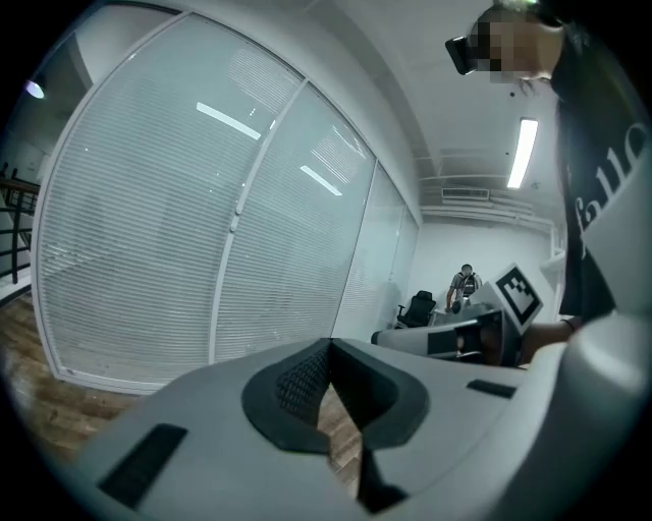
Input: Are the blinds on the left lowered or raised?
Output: Lowered
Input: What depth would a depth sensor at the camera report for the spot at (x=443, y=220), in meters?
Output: Its depth is about 3.28 m.
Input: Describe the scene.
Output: A fisheye view shows a white room with a wood-look floor and a long glass partition with blinds. Pale grey gripper parts with dark jaws fill the foreground, and a person in a dark shirt stands close by on the right. Farther back there is a black office chair and another person.
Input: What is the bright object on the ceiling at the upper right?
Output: It is a long, lit ceiling light.
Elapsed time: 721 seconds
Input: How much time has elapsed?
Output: 721 seconds have elapsed.
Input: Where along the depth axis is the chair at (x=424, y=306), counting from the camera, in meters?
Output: 3.02 m from the camera.
